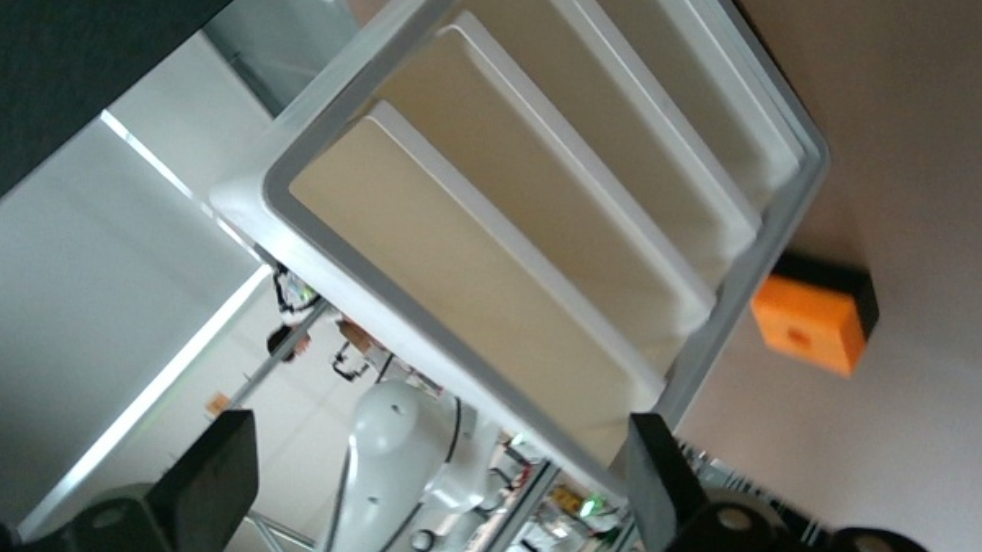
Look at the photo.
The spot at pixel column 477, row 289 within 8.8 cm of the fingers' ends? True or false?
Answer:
false
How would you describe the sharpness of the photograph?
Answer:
The photograph is somewhat soft and grainy, with little fine detail in the background.
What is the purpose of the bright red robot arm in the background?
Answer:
The robot arm in the background is white rather than bright red, and its purpose is not evident from the photograph.
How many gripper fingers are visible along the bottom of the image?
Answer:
Two gripper fingers.
